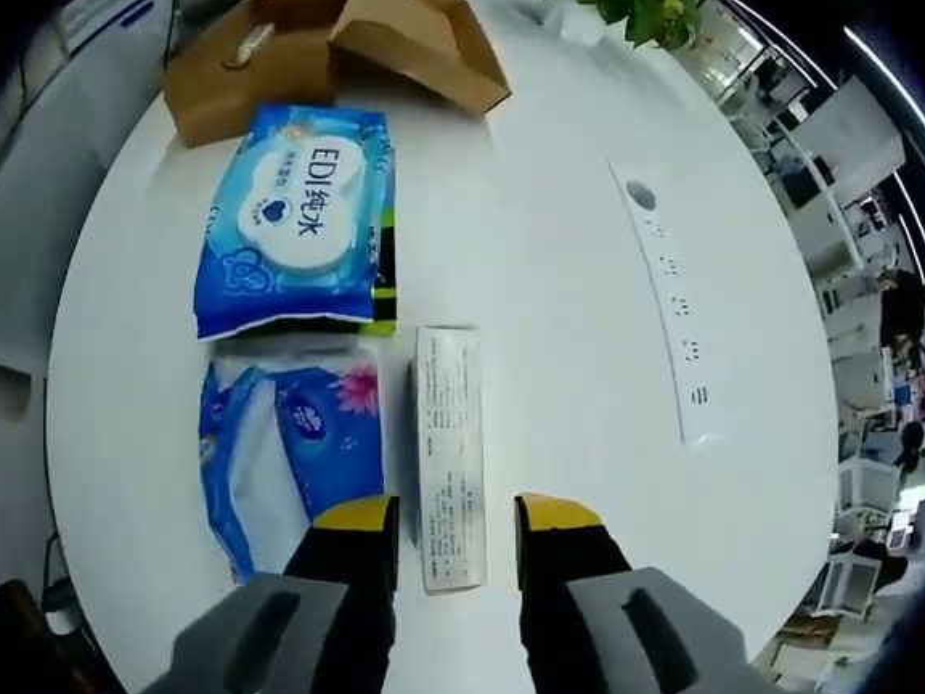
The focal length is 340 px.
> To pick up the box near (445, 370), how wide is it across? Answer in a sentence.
The estimated width of the box near (445, 370) is 1.1 inches.
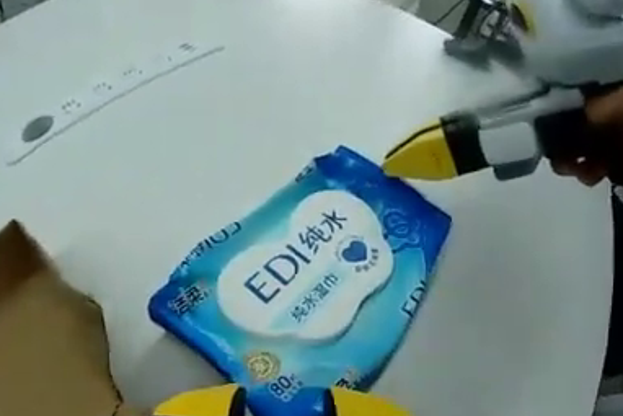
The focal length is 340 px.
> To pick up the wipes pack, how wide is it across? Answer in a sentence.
The estimated width of the wipes pack is 4.5 inches.
